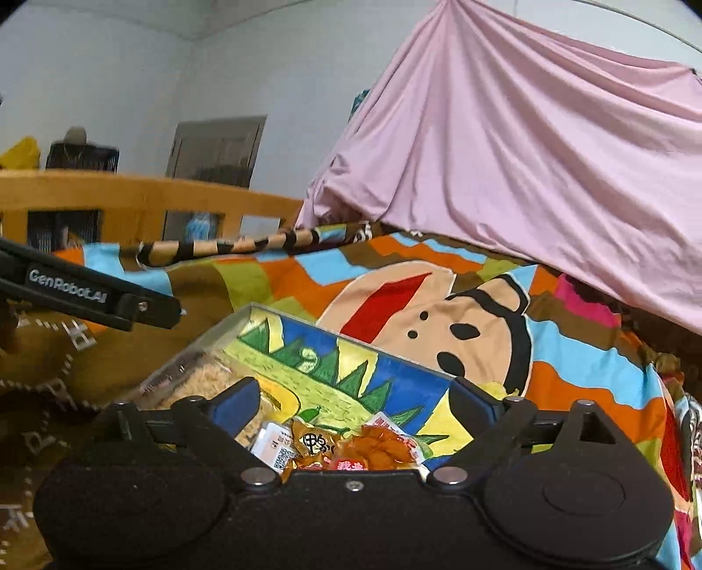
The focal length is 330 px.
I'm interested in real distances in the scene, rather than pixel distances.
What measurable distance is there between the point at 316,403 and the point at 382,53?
1280mm

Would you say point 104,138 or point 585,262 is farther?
point 104,138

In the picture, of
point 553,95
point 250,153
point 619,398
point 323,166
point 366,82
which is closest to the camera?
point 619,398

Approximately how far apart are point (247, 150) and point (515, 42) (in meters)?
1.258

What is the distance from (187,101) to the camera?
168.1 cm

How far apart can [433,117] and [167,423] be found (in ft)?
3.244

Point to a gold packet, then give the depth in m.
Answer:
[314,444], 0.252 m

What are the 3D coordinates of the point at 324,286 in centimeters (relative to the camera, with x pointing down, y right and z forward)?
(-2.3, -4.7, 50.0)

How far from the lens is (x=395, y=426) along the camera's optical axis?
0.333m

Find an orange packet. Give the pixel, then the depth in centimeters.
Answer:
(381, 451), 25.8 centimeters

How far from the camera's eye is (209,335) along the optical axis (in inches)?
13.24

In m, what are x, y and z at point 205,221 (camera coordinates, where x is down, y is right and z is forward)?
(-0.176, -0.324, 0.646)

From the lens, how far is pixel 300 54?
47.35 inches

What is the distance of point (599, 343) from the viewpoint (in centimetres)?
42.1

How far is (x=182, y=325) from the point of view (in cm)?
32.2

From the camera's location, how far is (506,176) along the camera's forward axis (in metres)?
0.675

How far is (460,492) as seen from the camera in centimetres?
5.2

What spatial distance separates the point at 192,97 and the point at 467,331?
2.194 meters

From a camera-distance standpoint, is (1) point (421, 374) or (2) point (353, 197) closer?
(1) point (421, 374)
